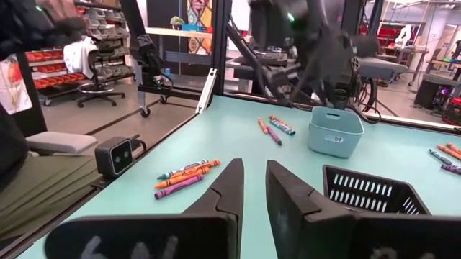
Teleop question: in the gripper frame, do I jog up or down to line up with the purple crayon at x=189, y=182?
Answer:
down
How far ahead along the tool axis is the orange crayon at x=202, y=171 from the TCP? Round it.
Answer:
23 centimetres
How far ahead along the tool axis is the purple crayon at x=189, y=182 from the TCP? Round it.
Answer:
20 centimetres
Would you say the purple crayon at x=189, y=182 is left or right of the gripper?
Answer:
left
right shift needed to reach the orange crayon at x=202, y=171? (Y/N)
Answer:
N
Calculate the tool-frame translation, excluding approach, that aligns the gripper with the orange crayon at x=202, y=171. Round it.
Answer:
left by 6 centimetres, then down by 14 centimetres
